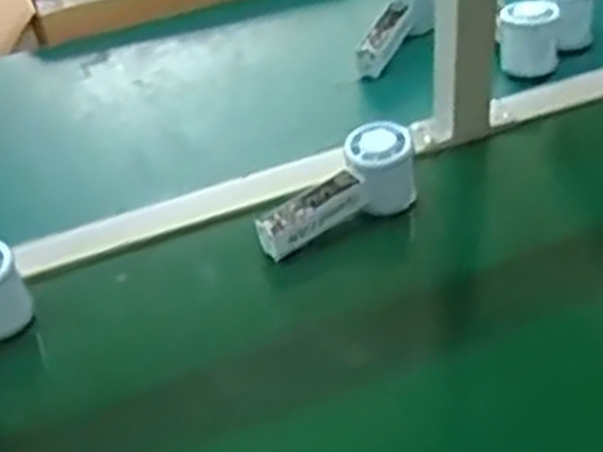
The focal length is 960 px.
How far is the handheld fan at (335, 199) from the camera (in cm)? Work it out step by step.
Edges: (255, 223), (414, 158)
Real size ≈ 14.5 cm
Apparent size = √((414 − 255)² + (223 − 158)²) = 172 px
Distance = focal length × real size ÷ apparent size = 960 × 14.5 ÷ 172 = 80.9 cm
